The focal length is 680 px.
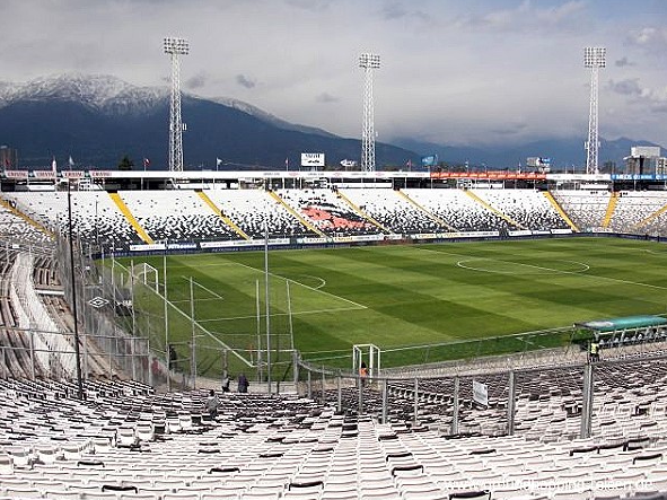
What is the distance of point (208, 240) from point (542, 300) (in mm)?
38546

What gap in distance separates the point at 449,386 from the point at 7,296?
20431mm

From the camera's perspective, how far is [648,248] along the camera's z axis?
71.7 m

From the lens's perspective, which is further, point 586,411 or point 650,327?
point 650,327

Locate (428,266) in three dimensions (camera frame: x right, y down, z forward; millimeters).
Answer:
(7990, 1429, 57323)

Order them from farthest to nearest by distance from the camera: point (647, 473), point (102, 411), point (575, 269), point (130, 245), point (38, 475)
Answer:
1. point (130, 245)
2. point (575, 269)
3. point (102, 411)
4. point (38, 475)
5. point (647, 473)

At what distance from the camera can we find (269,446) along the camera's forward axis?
37.8 feet

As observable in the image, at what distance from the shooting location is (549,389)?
18.9 metres

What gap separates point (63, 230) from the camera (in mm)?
59028

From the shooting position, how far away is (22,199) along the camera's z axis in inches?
3043

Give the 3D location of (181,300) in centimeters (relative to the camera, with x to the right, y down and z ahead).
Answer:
(-883, 295, 3946)

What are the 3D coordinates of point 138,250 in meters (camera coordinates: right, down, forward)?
(-18.99, 0.00, 66.23)

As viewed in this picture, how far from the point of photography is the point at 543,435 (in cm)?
1178

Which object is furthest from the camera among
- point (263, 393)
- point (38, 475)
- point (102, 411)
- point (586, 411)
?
point (263, 393)

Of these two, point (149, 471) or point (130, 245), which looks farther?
point (130, 245)

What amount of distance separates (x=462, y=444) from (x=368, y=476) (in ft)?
11.6

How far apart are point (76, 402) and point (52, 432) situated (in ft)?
16.6

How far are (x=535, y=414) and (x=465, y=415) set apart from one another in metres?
1.79

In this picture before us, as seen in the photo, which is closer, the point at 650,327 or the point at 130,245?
the point at 650,327

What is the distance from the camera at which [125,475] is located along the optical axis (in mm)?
8527

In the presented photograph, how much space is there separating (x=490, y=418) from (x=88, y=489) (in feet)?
30.5

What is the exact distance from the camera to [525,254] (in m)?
66.0

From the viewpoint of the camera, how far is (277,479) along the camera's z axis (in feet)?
26.6
